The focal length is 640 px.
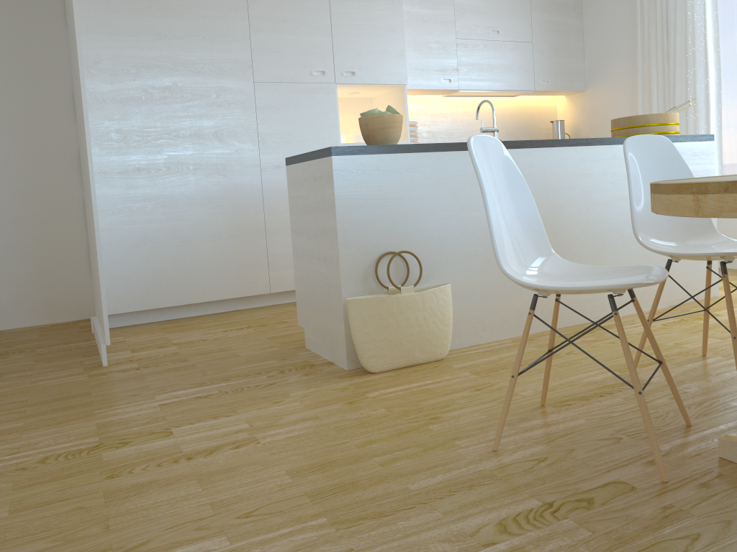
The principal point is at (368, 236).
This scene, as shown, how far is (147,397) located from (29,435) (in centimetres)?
44

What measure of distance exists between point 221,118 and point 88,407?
2302 mm

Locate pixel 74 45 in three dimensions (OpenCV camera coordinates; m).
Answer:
(-1.48, -0.96, 3.20)

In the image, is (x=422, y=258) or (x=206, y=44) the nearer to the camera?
(x=422, y=258)

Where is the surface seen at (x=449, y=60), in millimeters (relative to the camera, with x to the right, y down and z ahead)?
(665, -1440, 5230)

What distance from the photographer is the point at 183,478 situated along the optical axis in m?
1.75

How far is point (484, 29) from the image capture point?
5.37 m

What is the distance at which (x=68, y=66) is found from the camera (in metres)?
4.37

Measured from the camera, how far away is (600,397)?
85.4 inches

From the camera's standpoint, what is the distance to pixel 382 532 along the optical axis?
1.40 metres

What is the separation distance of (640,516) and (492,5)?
4.78 m

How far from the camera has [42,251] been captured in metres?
4.34

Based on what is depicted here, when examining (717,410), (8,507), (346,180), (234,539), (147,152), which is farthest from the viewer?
(147,152)

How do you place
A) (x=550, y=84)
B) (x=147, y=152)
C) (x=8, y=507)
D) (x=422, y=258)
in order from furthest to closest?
(x=550, y=84)
(x=147, y=152)
(x=422, y=258)
(x=8, y=507)

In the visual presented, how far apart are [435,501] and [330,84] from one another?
139 inches

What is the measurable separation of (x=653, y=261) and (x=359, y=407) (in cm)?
209

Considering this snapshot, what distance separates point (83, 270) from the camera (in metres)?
4.45

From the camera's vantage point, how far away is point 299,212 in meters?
3.08

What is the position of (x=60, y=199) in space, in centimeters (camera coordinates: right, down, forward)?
(-211, -25, 438)

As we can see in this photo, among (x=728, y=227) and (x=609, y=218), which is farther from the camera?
(x=728, y=227)

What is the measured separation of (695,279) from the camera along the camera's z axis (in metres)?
3.65

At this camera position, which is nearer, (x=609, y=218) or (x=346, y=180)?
(x=346, y=180)

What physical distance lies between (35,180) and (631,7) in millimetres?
4832
